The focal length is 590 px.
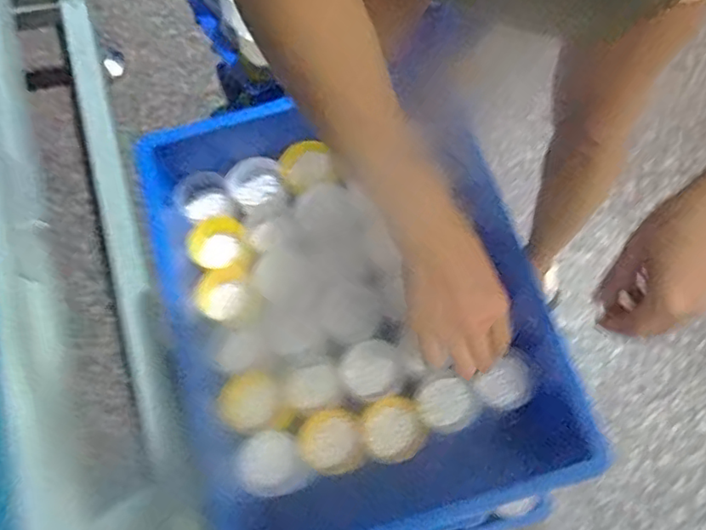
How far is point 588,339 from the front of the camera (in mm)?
980

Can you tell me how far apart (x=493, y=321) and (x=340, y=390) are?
0.226 m

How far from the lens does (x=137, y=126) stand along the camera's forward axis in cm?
116.6

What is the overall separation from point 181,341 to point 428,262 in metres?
0.488

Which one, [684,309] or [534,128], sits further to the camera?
[534,128]

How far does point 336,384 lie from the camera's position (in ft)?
2.005

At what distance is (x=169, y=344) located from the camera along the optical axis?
825 millimetres

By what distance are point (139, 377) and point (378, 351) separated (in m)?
0.367

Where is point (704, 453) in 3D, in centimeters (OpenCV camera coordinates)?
(56.9, 30.6, 88.8)

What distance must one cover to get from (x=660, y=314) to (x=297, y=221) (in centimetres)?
40.5

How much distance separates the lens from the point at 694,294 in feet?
1.209

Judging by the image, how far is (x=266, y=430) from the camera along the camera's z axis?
23.34 inches

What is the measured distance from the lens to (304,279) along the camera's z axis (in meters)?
0.656

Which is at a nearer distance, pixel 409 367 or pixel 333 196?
pixel 409 367

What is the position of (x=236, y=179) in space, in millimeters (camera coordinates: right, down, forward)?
(-136, -95, 717)

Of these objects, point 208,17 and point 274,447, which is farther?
point 208,17

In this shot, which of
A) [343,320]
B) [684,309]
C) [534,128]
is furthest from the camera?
[534,128]

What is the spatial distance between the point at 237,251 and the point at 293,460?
24.5cm

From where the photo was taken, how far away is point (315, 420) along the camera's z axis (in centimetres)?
59.6

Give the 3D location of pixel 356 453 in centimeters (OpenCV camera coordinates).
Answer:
(0.3, 19.3, 58.1)

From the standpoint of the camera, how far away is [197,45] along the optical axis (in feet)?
4.089

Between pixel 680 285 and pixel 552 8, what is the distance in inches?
10.79

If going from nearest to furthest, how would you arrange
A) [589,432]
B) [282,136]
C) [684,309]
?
[684,309]
[589,432]
[282,136]
